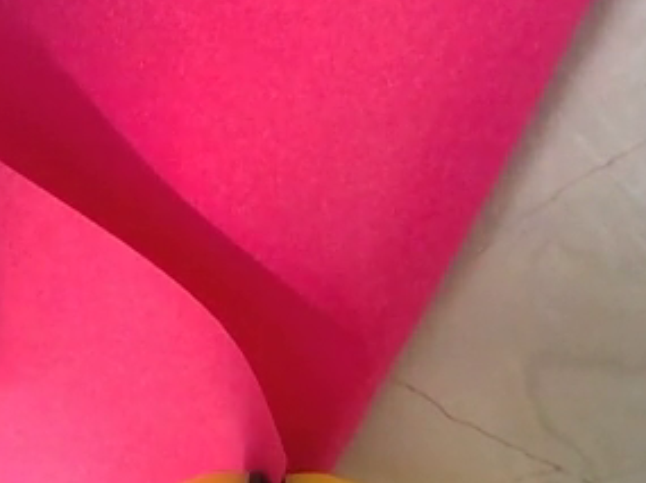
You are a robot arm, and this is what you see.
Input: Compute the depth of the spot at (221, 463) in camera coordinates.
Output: Estimated at 10.0 centimeters.
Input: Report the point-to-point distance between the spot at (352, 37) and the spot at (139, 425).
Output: Roughly 5.1 centimeters.
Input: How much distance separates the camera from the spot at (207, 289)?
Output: Estimated at 9.6 centimeters.
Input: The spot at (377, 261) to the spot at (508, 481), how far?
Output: Estimated: 2.5 centimeters.
